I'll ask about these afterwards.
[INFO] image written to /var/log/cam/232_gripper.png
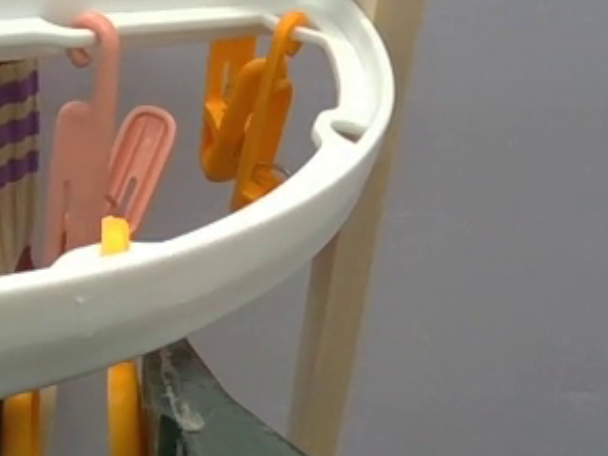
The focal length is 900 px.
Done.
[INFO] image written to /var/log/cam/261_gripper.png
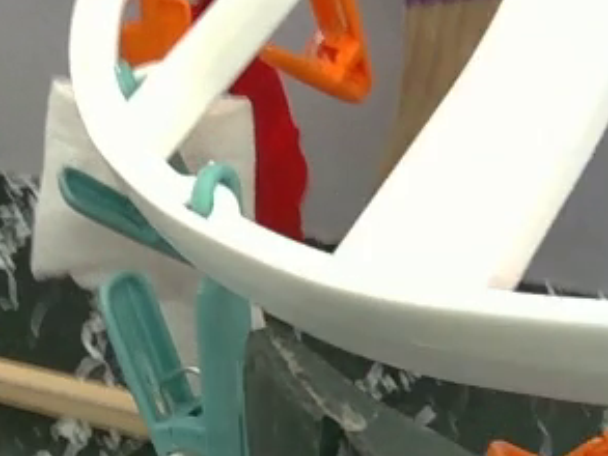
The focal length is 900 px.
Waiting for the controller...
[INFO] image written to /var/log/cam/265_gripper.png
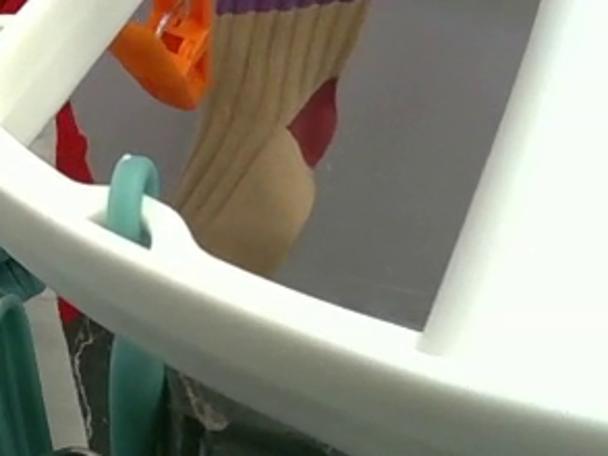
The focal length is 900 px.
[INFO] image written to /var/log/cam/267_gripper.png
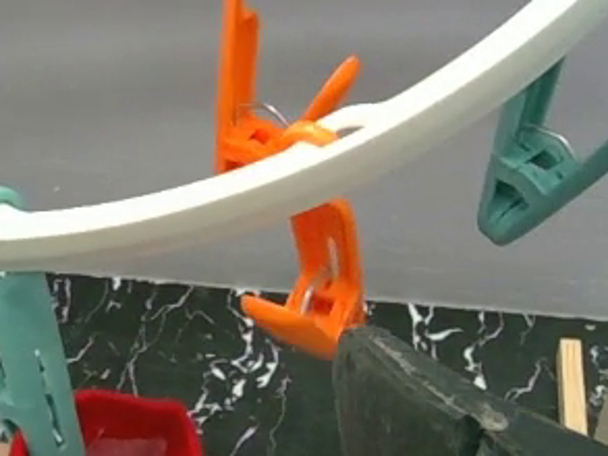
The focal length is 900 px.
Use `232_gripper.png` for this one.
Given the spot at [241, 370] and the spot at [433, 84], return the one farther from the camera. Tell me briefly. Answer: I think the spot at [241, 370].
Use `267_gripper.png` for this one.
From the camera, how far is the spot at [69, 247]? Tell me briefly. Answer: That's 191mm.
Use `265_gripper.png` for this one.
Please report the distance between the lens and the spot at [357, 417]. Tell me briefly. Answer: Somewhere near 94mm.
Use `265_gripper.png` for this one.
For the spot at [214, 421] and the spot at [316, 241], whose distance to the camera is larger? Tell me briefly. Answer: The spot at [316, 241] sits farther back.
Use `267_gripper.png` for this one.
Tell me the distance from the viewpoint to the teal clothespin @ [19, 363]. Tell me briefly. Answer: Approximately 203mm.
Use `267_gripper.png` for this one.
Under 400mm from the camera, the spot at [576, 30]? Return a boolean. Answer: True
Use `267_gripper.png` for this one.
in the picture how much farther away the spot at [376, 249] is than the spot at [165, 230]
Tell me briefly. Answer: The gap is 455mm.
